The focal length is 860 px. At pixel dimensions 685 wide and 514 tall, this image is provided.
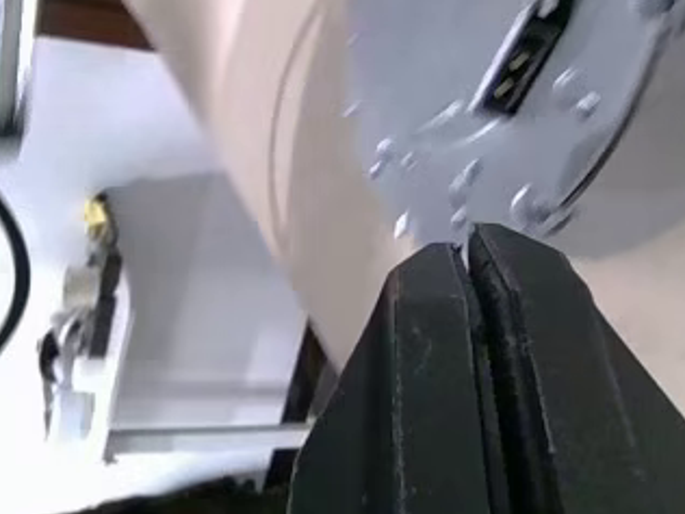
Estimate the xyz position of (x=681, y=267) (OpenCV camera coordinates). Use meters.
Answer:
(0.051, 0.002, 0.126)

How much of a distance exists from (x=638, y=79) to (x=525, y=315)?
0.180ft

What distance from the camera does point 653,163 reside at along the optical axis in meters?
0.12

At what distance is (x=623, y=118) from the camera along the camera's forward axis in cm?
11.5

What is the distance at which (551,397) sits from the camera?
0.211 ft

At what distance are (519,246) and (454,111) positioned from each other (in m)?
0.06

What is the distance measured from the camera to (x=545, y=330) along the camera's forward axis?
70 millimetres

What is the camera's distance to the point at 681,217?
12.4 cm

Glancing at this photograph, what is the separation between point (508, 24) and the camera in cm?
12.9

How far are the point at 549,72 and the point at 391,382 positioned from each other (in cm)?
7.3

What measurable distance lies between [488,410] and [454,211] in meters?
0.08

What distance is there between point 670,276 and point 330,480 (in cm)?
8.2

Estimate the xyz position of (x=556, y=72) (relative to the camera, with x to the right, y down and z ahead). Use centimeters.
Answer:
(3.1, -2.7, 12.3)

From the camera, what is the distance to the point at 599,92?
0.382 ft

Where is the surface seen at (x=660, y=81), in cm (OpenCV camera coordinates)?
(4.3, -2.3, 11.1)

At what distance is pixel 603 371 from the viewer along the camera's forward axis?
67mm

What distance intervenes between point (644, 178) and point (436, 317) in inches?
2.42

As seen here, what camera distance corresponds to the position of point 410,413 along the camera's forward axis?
64 millimetres
